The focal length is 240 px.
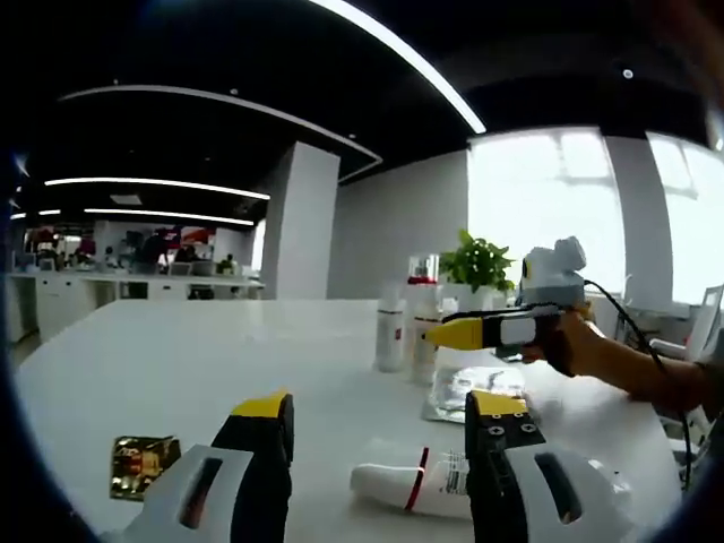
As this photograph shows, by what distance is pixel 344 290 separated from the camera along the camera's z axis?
3840 mm

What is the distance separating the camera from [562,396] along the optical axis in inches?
8.02

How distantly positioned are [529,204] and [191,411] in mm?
2614

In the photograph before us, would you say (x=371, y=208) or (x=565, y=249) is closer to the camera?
(x=565, y=249)

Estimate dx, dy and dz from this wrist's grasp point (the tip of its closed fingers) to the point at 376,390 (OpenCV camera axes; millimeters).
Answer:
(5, 69, 130)

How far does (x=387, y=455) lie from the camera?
0.108 meters

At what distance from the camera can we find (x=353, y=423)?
0.605 ft

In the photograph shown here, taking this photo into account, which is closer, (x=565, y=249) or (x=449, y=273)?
(x=565, y=249)

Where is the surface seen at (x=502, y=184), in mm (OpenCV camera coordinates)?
(1354, -1051, 2103)

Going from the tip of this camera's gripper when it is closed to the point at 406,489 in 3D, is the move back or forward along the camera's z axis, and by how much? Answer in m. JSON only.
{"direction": "back", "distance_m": 0.039}

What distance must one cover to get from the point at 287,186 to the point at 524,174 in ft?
8.653

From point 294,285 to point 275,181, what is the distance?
1485 millimetres

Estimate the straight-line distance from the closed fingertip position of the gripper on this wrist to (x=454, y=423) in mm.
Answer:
124

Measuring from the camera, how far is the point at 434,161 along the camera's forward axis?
2694 mm

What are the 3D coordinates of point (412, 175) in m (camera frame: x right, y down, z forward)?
(0.516, -1.456, 2.947)

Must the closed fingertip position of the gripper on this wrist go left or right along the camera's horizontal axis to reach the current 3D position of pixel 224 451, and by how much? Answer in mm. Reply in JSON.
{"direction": "left", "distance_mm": 47}

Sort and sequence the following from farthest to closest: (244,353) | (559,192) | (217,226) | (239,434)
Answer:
1. (217,226)
2. (559,192)
3. (244,353)
4. (239,434)

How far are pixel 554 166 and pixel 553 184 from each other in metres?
0.211

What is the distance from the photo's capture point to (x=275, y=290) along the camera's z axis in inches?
101.43

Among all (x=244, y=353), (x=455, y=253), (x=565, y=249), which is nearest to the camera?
(x=565, y=249)

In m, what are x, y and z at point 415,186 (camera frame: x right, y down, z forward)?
(0.547, -1.286, 2.907)

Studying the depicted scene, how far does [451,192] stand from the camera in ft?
8.336

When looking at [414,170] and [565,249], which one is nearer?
[565,249]

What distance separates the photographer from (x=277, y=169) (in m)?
2.869

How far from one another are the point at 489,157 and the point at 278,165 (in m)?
2.695

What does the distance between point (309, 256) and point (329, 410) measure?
9.085 feet

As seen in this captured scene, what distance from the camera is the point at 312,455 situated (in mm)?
136
